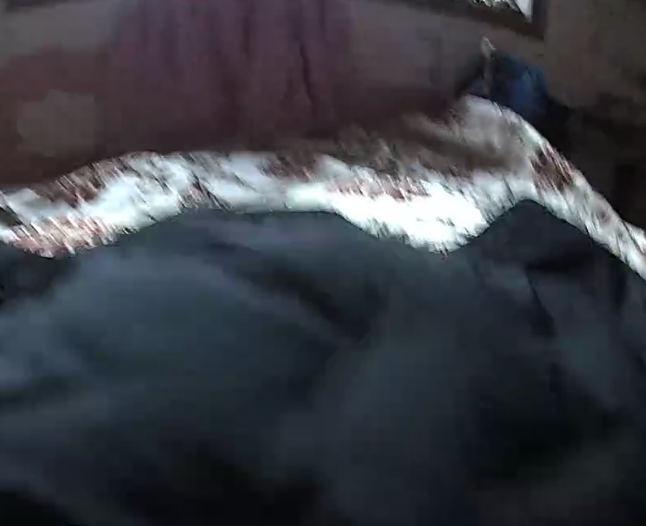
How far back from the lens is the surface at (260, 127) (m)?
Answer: About 1.29 meters.
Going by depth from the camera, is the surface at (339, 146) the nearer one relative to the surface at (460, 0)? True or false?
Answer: True.
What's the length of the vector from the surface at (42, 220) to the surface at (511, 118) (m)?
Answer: About 1.17 meters.
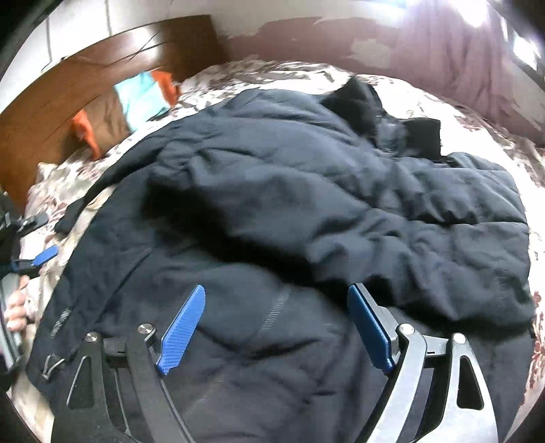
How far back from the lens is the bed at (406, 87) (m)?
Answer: About 0.49 meters.
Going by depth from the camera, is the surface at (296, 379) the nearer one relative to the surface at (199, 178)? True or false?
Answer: True.
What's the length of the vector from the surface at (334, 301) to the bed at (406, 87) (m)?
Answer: About 0.77 meters.
